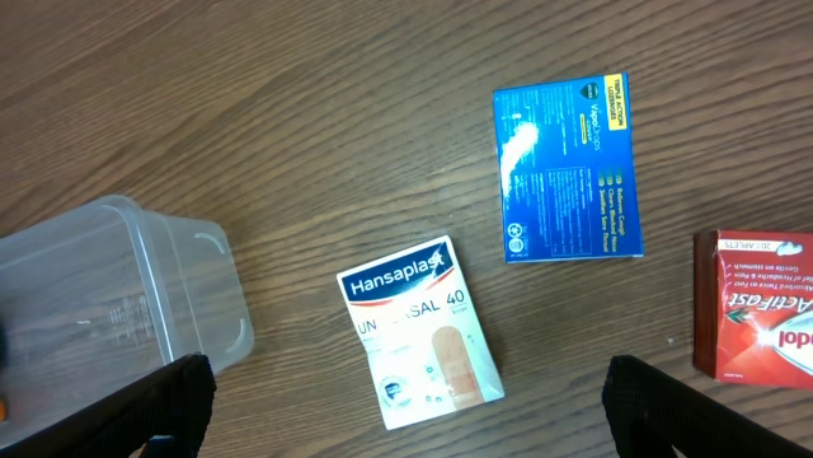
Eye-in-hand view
<question>Longest side of the blue box at (572, 220) — how long in inches?</question>
<answer>4.3 inches</answer>
<question>Guess how far the red box at (752, 265) is from the lens. (in inches)</question>
<answer>9.1 inches</answer>
<question>Edge to edge, how wide is the blue box at (572, 220) in inches?</question>
<answer>3.1 inches</answer>
<question>Work out how far the blue box at (572, 220) is from the camera's viewpoint. (in inches)</question>
<answer>10.0 inches</answer>
